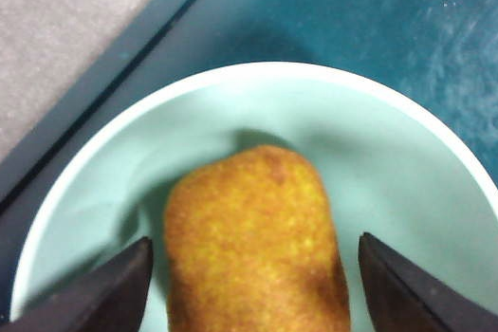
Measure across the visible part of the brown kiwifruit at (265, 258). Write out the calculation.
Real span ≈ 4.5 cm
Endpoints: (169, 264), (340, 255)
Apparent span = √((340 - 169)² + (264 - 255)²) = 171 px
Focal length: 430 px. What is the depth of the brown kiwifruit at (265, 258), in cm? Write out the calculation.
Distance from the camera = focal length · real span / apparent span = 430 · 4.5 / 171 = 11.3 cm
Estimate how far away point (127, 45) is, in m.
0.159
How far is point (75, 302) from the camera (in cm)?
8.6
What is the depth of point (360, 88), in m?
0.107
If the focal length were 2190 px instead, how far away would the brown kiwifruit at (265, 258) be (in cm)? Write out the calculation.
Distance from the camera = focal length · real span / apparent span = 2190 · 4.5 / 171 = 57.6 cm
